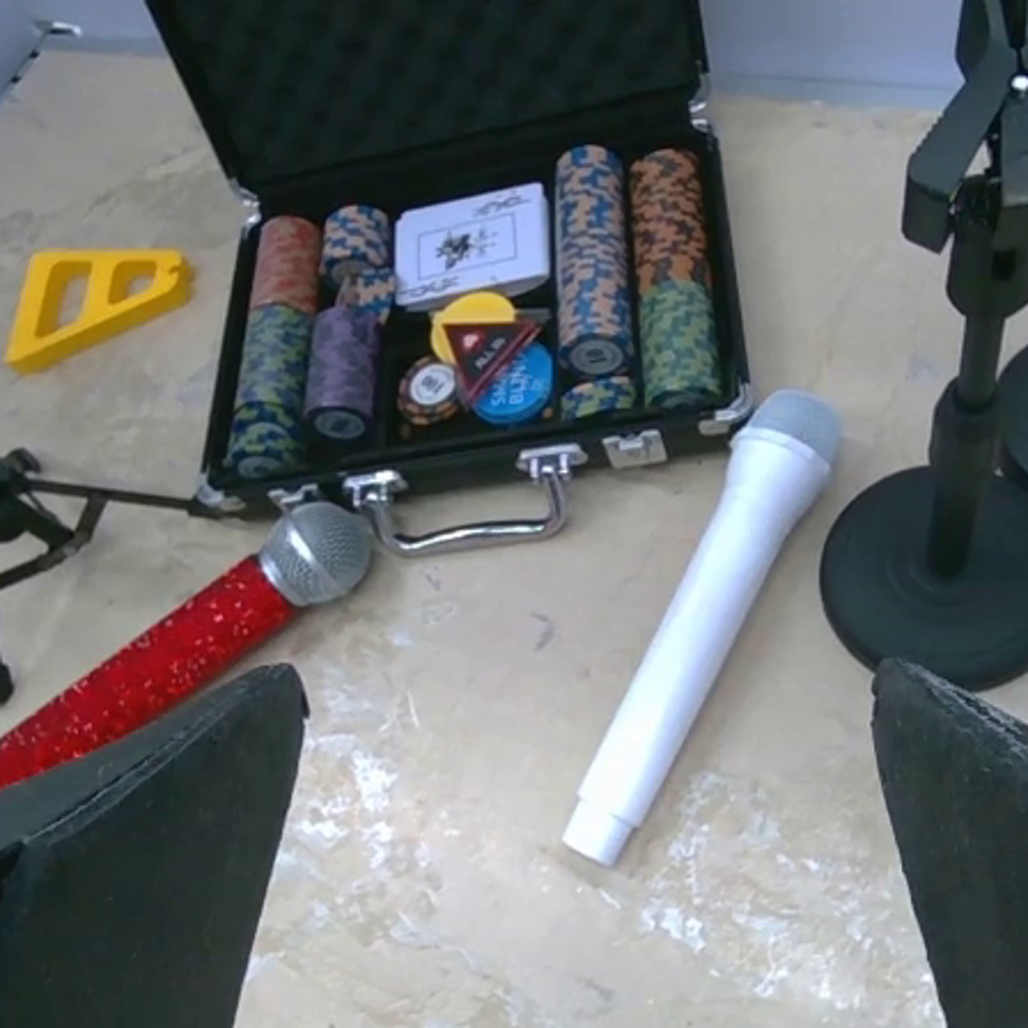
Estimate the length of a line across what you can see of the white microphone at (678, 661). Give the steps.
True size ≈ 22.9 cm
Endpoints: (583, 852), (811, 396)
Apparent size = √((811 - 583)² + (852 - 396)²) = 510 px
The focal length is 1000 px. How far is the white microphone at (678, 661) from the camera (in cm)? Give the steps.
Depth = focal length · true size / apparent size = 1000 · 22.9 / 510 = 44.9 cm
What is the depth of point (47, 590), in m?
0.580
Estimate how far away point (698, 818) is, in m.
0.438
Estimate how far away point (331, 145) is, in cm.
60.7
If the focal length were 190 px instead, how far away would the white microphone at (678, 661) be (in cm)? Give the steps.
Depth = focal length · true size / apparent size = 190 · 22.9 / 510 = 8.5 cm
